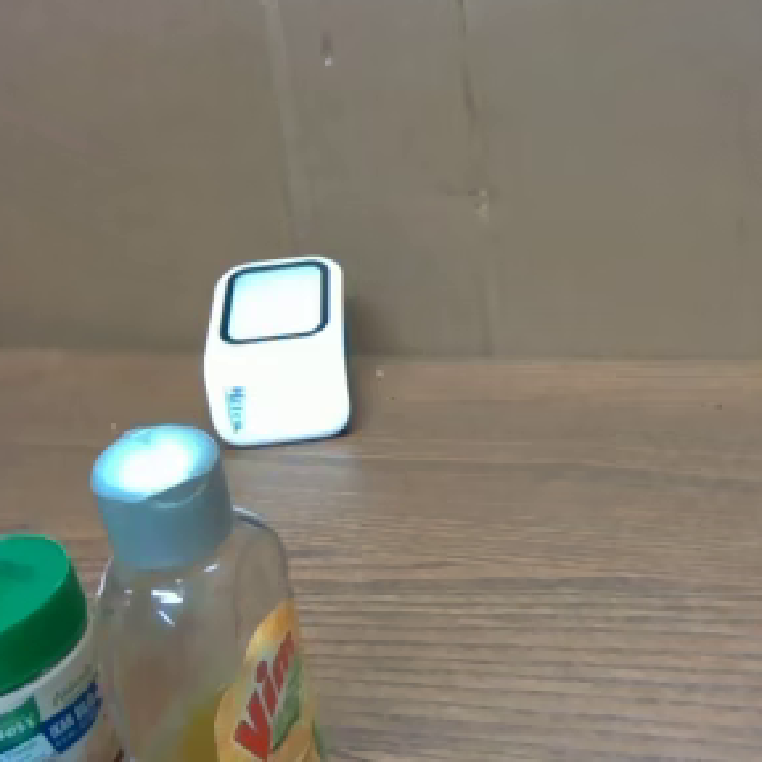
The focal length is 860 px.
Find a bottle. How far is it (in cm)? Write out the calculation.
Location: (215, 691)
Endpoints: (100, 684), (301, 636)
Apparent size = sqrt((301 - 100)**2 + (684 - 636)**2) = 207 px
Actual size ~ 5.3 cm
Distance from the camera = focal length * actual size / apparent size = 860 * 5.3 / 207 = 22.0 cm
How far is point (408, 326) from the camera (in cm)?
67.1
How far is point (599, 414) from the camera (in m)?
0.55
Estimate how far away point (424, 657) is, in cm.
36.6
